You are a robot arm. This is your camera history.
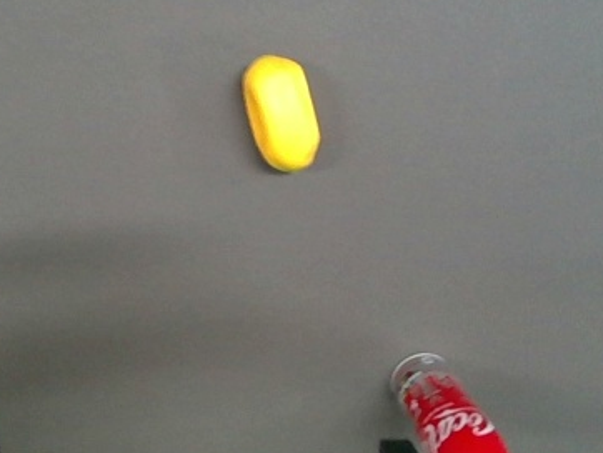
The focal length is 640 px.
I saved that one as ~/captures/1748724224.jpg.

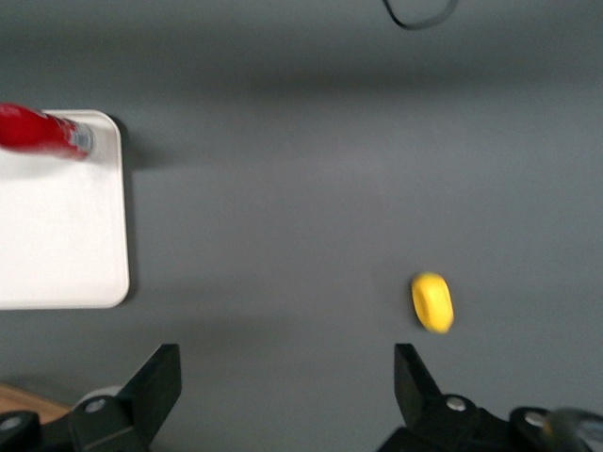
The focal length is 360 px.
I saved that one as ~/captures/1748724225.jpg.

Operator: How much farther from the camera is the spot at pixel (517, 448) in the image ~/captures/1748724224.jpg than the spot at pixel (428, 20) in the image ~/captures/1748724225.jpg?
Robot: 4.5 inches
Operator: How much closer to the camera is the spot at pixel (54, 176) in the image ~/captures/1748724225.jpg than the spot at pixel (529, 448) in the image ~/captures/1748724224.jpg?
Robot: 5.0 inches
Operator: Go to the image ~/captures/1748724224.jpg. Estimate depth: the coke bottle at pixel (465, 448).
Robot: Approximately 17.2 inches
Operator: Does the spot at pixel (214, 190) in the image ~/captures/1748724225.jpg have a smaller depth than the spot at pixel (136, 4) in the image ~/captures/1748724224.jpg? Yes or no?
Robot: No
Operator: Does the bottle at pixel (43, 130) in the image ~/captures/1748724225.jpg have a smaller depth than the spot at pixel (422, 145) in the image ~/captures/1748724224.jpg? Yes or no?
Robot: Yes
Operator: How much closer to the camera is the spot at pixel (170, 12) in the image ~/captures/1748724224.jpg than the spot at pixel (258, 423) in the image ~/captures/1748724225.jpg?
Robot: 3.9 inches
